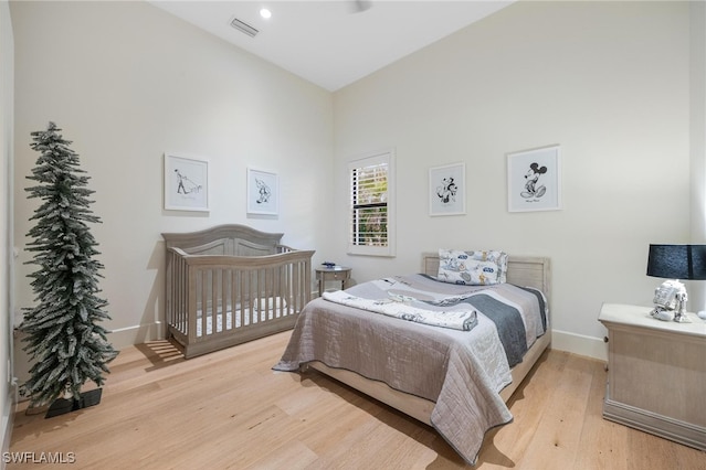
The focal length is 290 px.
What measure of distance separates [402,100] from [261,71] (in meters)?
1.88

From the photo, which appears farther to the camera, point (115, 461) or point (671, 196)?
point (671, 196)

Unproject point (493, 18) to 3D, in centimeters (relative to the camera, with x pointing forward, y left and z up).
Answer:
(305, -146, 227)

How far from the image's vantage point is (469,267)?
115 inches

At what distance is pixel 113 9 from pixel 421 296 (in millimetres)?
3813

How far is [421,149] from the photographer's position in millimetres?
3638

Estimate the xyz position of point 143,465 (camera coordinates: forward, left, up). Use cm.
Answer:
(136, 99, -108)

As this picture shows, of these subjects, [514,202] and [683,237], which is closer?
[683,237]

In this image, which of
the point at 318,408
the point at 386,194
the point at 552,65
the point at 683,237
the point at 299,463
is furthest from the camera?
the point at 386,194

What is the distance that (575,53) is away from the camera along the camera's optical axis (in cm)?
259

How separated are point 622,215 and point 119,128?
4.45 meters

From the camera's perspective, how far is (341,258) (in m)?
4.57

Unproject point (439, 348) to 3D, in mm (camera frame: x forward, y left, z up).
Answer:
(1497, -442, -583)

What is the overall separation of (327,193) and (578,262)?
3.27 m

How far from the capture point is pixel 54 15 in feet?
7.86

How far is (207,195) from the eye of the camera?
10.6 ft

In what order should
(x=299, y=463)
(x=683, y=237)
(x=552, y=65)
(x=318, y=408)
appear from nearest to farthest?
1. (x=299, y=463)
2. (x=318, y=408)
3. (x=683, y=237)
4. (x=552, y=65)

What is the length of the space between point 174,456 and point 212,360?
3.71 ft

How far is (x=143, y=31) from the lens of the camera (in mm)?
2853

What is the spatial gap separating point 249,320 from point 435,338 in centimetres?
207

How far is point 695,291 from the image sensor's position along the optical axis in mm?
2078

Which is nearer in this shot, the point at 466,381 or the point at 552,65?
the point at 466,381

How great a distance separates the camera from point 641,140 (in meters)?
2.31
